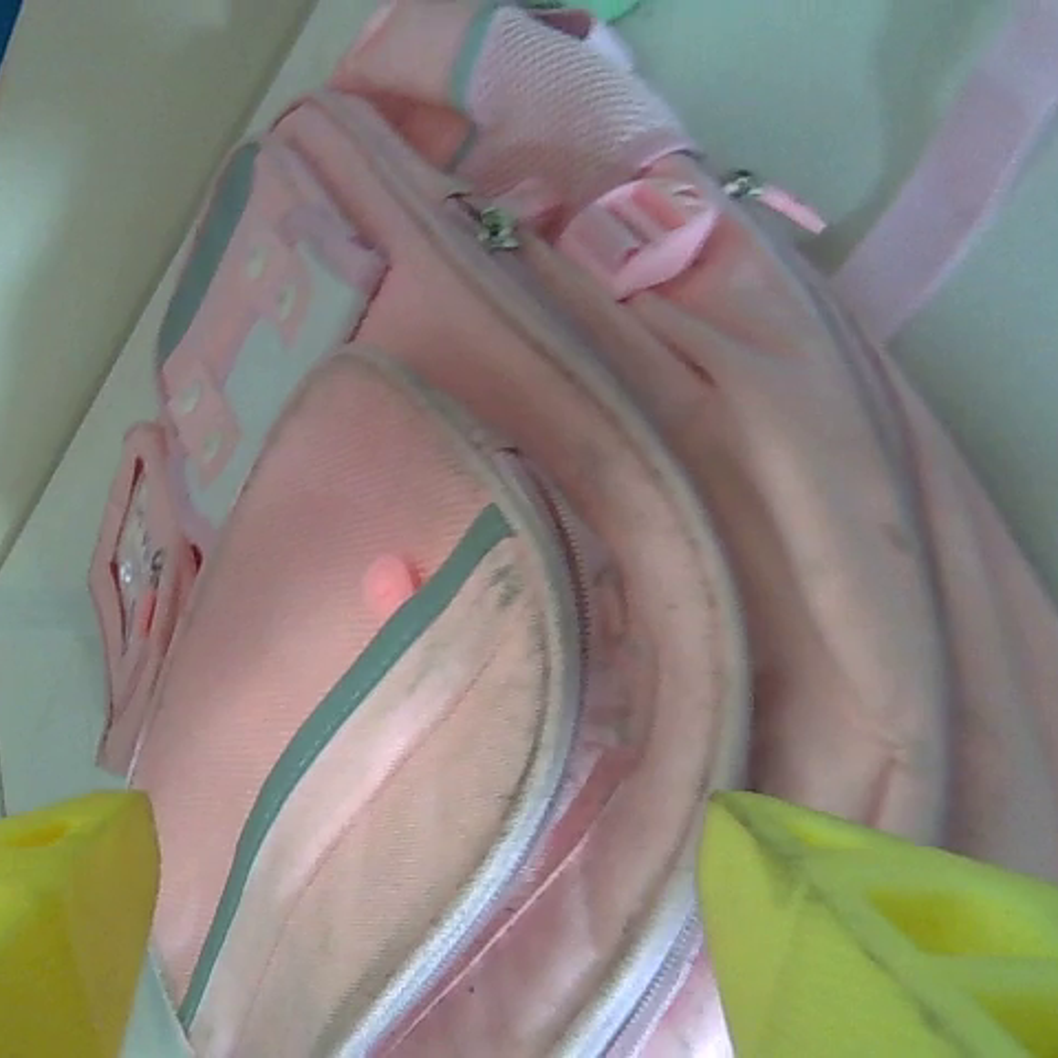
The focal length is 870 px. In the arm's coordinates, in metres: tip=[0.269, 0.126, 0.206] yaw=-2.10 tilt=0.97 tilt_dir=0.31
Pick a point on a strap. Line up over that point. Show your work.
Strap: at (1050, 42)
Spot straight below the gripper: (846, 750)
Gap right in the picture: about 0.028 m
Gap up in the picture: about 0.175 m
Picture right, in the arm's axes = (cos(yaw), sin(yaw)) = (cos(-2.10), sin(-2.10)) = (-0.505, -0.863)
Picture up, in the arm's axes = (-sin(yaw), cos(yaw)) = (0.863, -0.505)
Move = gap right * picture right + gap up * picture up = 0.028 * (-0.505, -0.863) + 0.175 * (0.863, -0.505) = (0.137, -0.113) m
Goal = tip + move = (0.269, 0.126) + (0.137, -0.113) = (0.406, 0.013) m
Length of the move = sqrt(0.137^2 + (-0.113)^2) = 0.178 m
Lined up before the move (within 0.02 m)? 0.178 >= 0.02, so no
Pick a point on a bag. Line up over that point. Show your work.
Bag: at (585, 534)
Spot straight below the gripper: (846, 750)
Gap right in the picture: about -0.043 m
Gap up in the picture: about 0.044 m
Picture right, in the arm's axes = (cos(yaw), sin(yaw)) = (cos(-2.10), sin(-2.10)) = (-0.505, -0.863)
Picture up, in the arm's axes = (-sin(yaw), cos(yaw)) = (0.863, -0.505)
Move = gap right * picture right + gap up * picture up = -0.043 * (-0.505, -0.863) + 0.044 * (0.863, -0.505) = (0.060, 0.015) m
Goal = tip + move = (0.269, 0.126) + (0.060, 0.015) = (0.329, 0.141) m
Length of the move = sqrt(0.060^2 + 0.015^2) = 0.062 m
Lined up before the move (within 0.02 m)? 0.062 >= 0.02, so no
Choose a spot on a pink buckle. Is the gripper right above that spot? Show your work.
Pink buckle: at (644, 232)
Spot straight below the gripper: (846, 750)
Gap right in the picture: about -0.049 m
Gap up in the picture: about 0.127 m
Picture right, in the arm's axes = (cos(yaw), sin(yaw)) = (cos(-2.10), sin(-2.10)) = (-0.505, -0.863)
Picture up, in the arm's axes = (-sin(yaw), cos(yaw)) = (0.863, -0.505)
Move = gap right * picture right + gap up * picture up = -0.049 * (-0.505, -0.863) + 0.127 * (0.863, -0.505) = (0.134, -0.022) m
Goal = tip + move = (0.269, 0.126) + (0.134, -0.022) = (0.403, 0.104) m
Length of the move = sqrt(0.134^2 + (-0.022)^2) = 0.136 m
Lined up (within 0.02 m)? 0.136 >= 0.02, so no
